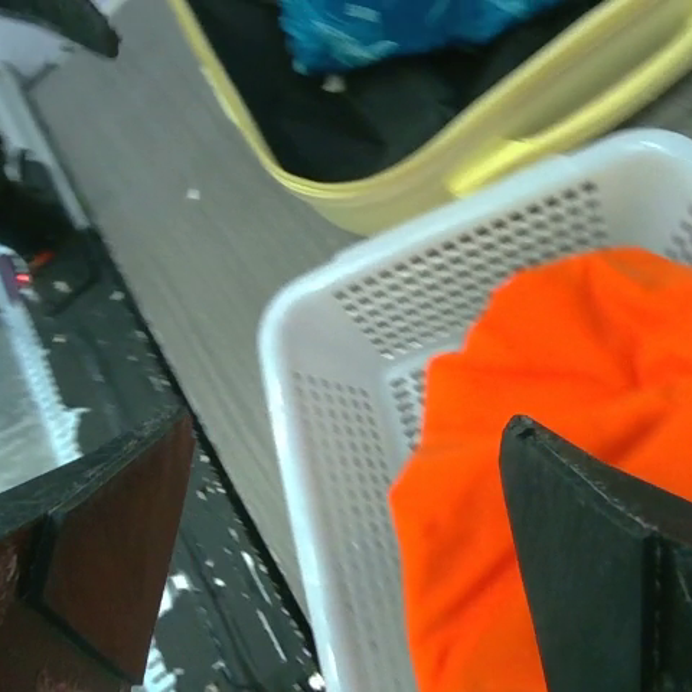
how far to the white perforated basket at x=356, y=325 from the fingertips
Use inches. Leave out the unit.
9.9
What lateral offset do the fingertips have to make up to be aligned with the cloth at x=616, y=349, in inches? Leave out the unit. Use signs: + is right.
4.9
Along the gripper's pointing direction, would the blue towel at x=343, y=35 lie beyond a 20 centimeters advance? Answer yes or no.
yes
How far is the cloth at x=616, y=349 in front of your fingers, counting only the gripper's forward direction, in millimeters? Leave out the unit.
106
